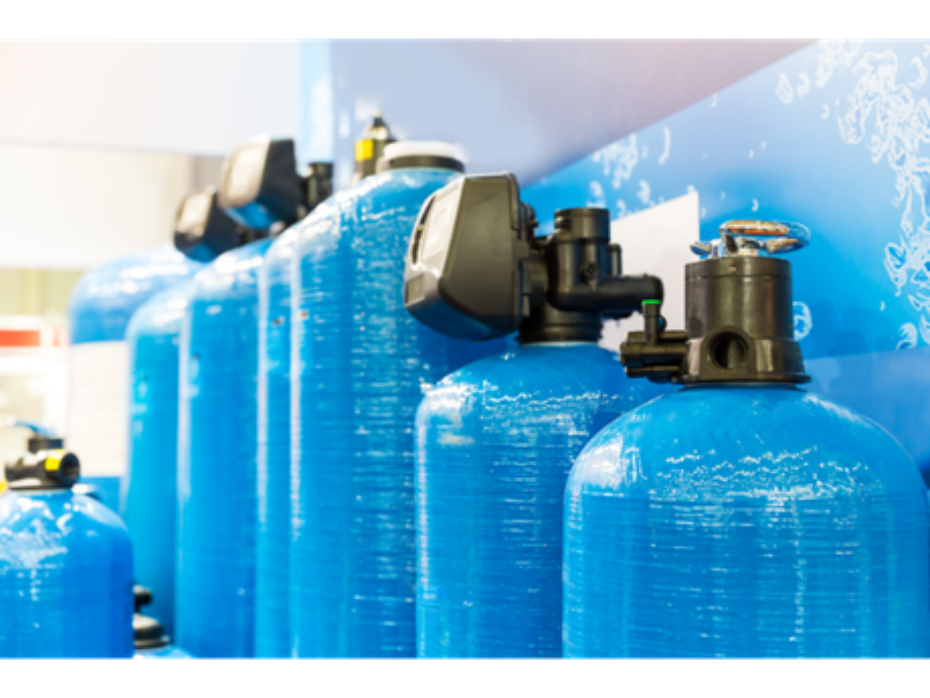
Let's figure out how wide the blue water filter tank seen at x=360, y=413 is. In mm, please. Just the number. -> 332
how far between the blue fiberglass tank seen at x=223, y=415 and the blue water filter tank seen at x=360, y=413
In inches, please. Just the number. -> 26.5
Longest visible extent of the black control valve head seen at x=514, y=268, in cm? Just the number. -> 37.0
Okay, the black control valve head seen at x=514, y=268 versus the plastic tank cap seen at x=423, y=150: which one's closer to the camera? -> black control valve head
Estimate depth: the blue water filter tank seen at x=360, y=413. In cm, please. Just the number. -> 267.6
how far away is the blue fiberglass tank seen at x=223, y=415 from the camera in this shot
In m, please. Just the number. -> 3.275
